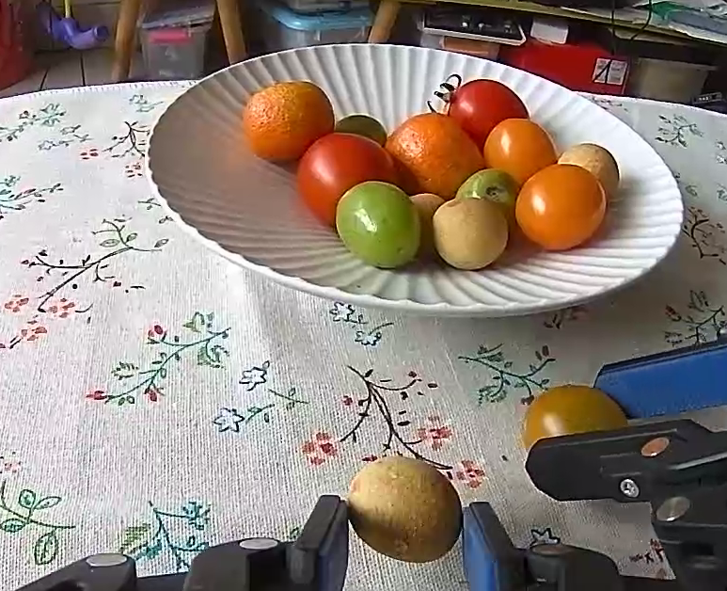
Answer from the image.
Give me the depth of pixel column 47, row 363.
Around 21.8cm
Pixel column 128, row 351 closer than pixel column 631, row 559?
No
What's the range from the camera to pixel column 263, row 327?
Around 23.7cm
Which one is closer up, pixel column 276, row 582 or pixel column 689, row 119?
Pixel column 276, row 582
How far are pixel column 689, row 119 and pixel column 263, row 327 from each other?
Around 34.0cm
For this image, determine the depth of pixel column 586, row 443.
Around 16.4cm
